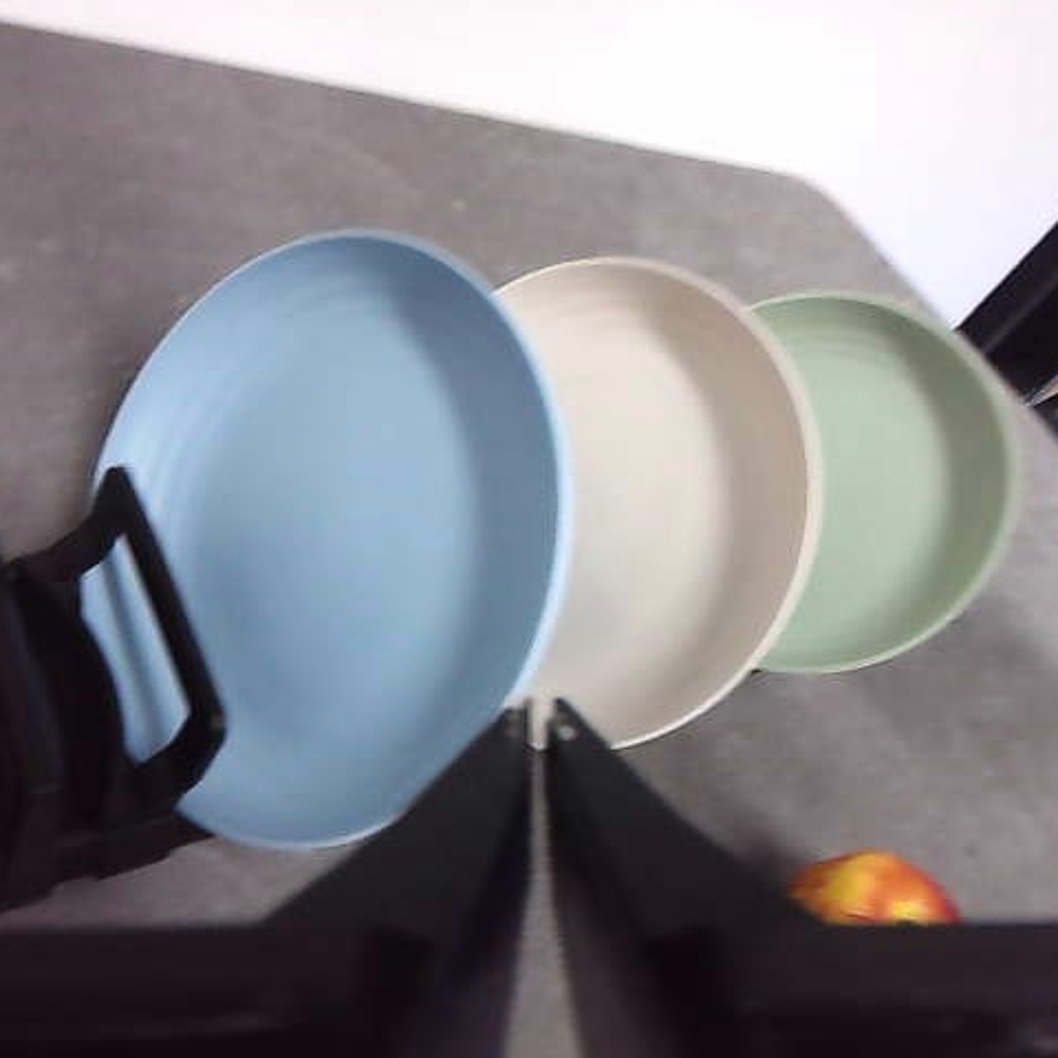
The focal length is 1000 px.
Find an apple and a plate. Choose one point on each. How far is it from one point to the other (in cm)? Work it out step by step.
Apple: at (871, 887), depth ≈ 41.1 cm
Plate: at (691, 435), depth ≈ 40.1 cm
Offset across the image ≈ 19.9 cm
Depth offset = 41.1 − 40.1 = 1.0 cm
Straight-line distance = √(offset across the image² + depth offset²) = √(19.9² + 1.0²) = 19.9 cm
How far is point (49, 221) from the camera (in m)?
0.505
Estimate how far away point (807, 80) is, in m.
0.993
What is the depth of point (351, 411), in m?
0.352
